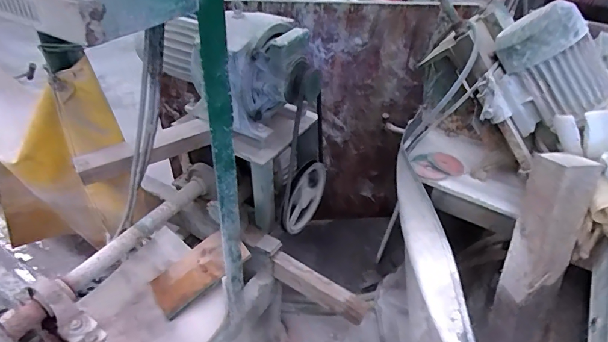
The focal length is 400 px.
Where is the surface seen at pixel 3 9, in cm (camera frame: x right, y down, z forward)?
(-32.7, -17.6, 43.1)

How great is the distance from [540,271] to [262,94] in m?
0.682

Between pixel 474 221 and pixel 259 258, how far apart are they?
1.896 ft

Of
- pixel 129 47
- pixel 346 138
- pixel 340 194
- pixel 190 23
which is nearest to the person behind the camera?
pixel 190 23

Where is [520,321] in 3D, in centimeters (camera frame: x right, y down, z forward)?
(45.8, 31.9, 83.5)

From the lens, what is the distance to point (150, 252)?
1082 millimetres

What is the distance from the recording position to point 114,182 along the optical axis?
2.944 ft

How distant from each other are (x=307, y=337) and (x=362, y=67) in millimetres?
920

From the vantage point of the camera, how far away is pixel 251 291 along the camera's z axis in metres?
1.033

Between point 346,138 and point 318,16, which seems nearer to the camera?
point 318,16

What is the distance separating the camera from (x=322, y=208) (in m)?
1.740

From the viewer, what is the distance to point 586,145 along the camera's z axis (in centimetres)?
75.5

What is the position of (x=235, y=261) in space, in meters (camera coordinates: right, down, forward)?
(-0.146, 0.192, 0.842)

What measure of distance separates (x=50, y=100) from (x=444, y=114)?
82.0 centimetres

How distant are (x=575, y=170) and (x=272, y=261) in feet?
2.284

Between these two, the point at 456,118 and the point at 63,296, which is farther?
the point at 456,118

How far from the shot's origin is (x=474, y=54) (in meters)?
0.808

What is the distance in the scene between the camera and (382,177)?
1641 mm

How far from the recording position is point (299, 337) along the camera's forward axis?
1.366 m

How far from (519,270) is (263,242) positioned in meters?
0.589

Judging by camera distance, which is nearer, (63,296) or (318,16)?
(63,296)

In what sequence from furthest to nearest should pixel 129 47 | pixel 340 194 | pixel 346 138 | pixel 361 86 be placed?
pixel 129 47 > pixel 340 194 > pixel 346 138 > pixel 361 86

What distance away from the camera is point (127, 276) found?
3.339 feet
